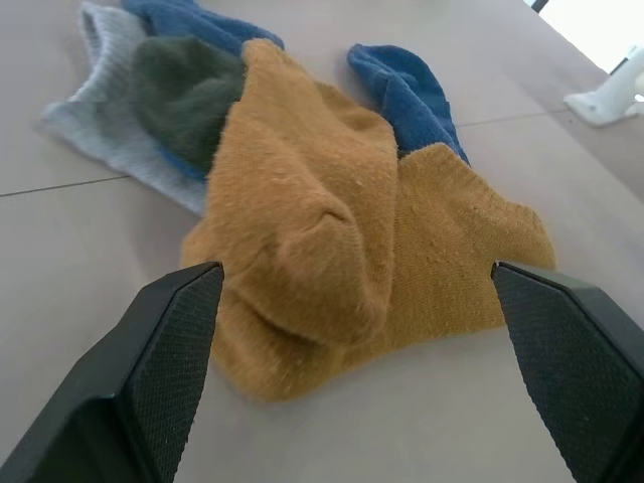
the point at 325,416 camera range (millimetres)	132
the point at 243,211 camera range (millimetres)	117
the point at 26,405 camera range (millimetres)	103
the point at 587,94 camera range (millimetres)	448
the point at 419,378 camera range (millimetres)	157
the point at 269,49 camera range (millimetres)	187
